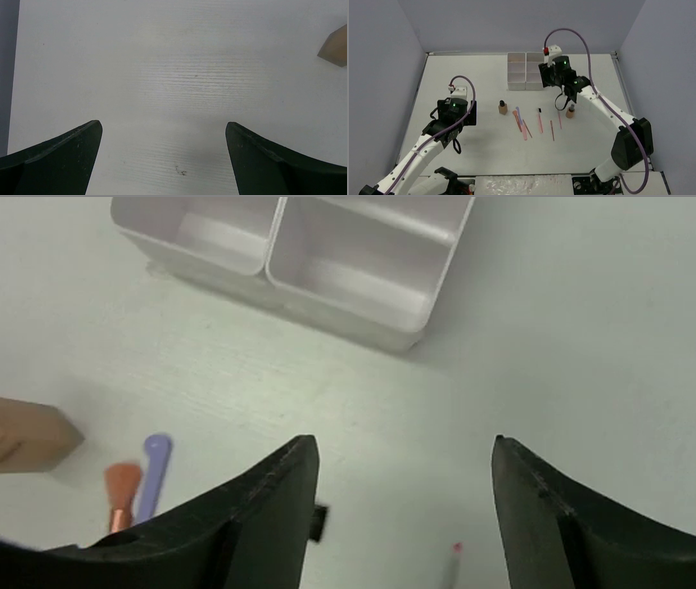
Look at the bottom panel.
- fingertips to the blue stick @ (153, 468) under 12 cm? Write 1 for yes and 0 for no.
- 0
